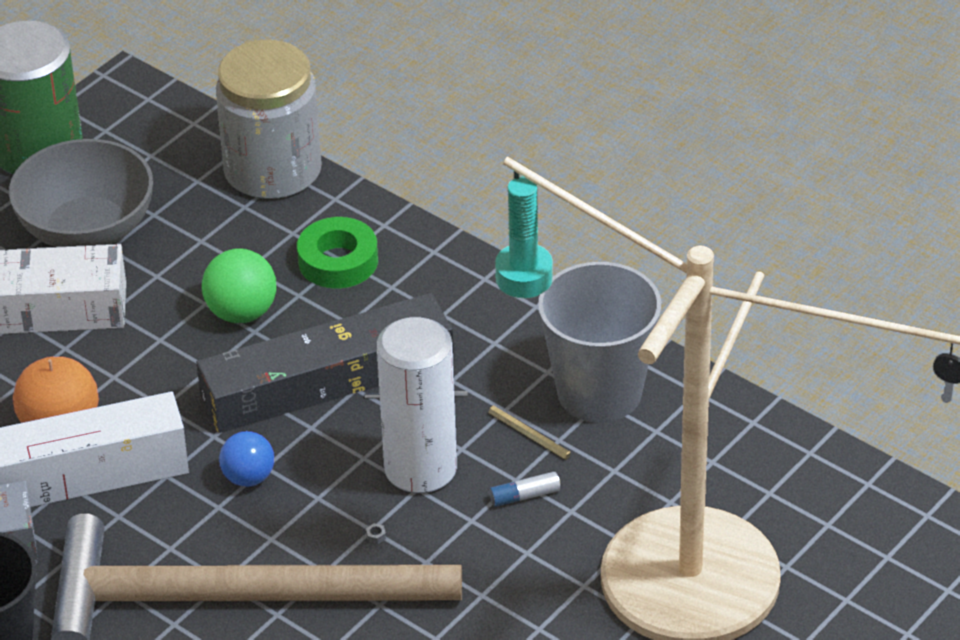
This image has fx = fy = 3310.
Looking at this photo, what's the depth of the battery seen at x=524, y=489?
2.40 meters
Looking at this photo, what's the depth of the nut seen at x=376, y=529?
2.39 meters
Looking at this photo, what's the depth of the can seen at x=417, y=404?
2.35 meters
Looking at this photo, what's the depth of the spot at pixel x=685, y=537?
2.31 meters
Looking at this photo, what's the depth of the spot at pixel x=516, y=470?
2.43 meters
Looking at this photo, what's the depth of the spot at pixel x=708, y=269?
2.13 meters
